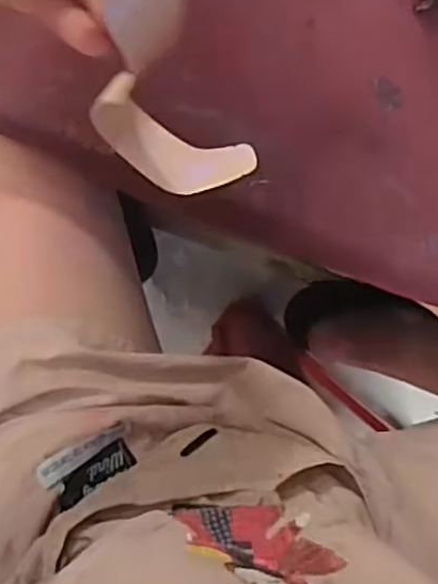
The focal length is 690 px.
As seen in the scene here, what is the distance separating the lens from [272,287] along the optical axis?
1.191m

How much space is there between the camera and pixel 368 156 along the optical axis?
1.417ft

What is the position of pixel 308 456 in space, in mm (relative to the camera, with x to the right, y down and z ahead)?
(54, 99, 450)

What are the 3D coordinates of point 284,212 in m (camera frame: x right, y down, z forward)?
(0.041, -0.051, 0.434)

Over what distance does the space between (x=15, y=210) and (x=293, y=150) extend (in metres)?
0.206

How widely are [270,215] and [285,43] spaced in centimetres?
11.2

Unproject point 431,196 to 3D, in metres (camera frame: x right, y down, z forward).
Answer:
(0.133, -0.061, 0.434)

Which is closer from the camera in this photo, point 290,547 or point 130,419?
point 290,547

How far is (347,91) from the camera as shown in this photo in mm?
431

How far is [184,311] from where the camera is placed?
1.149 m

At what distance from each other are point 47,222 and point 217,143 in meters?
0.145

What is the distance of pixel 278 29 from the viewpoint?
429 millimetres

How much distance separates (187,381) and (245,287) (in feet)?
2.188

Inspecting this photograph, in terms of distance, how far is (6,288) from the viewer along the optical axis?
1.627 feet

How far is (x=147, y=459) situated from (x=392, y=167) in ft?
0.821

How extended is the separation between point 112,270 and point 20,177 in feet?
0.317

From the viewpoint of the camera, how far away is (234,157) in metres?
0.426

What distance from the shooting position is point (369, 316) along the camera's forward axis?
2.666ft

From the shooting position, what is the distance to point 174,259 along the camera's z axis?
1.130 m
